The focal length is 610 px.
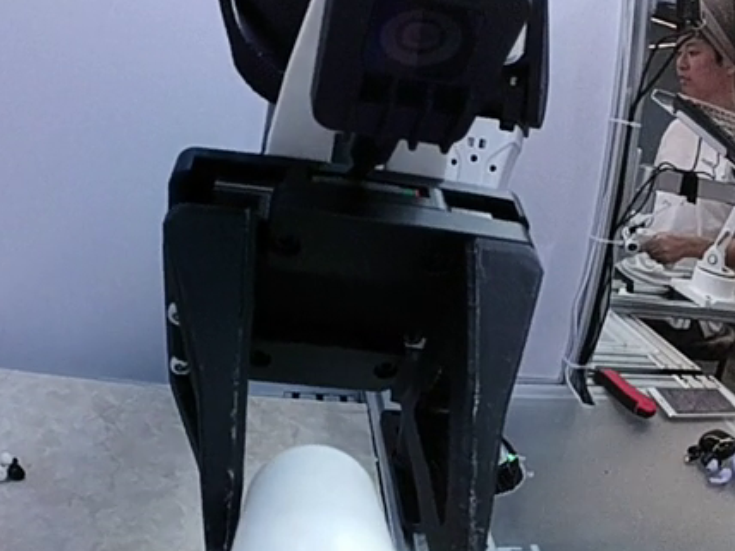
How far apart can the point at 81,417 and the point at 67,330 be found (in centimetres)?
18.5

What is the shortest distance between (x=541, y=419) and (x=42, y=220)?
66.6 centimetres

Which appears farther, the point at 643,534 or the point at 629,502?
the point at 629,502

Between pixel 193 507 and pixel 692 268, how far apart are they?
126.1 centimetres

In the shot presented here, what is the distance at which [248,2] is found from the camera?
0.616ft

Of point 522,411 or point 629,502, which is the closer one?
point 629,502

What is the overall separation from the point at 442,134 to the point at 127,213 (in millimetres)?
641

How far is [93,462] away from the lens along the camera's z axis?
0.515 meters

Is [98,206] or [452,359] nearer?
[452,359]

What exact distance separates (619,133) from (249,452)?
22.64 inches

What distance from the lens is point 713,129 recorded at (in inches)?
23.18

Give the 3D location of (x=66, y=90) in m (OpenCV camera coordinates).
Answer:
(-0.354, -0.226, 0.640)

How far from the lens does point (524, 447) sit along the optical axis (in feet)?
2.107

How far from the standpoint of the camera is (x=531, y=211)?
2.445 feet

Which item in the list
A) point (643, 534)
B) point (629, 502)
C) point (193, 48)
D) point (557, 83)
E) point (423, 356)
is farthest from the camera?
point (557, 83)

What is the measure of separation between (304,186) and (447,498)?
84 mm

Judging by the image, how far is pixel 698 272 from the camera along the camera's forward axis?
4.097ft

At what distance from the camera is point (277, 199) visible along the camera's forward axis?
14.9cm

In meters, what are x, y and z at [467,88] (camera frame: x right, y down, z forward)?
(0.020, -0.037, 0.116)

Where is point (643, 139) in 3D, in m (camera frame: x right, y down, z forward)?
(0.352, -0.172, 0.708)

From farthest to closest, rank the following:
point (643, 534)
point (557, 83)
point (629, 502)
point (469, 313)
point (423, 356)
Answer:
point (557, 83) → point (629, 502) → point (643, 534) → point (423, 356) → point (469, 313)

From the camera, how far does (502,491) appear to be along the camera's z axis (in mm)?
553

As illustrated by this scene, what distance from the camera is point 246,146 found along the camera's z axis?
2.253 feet
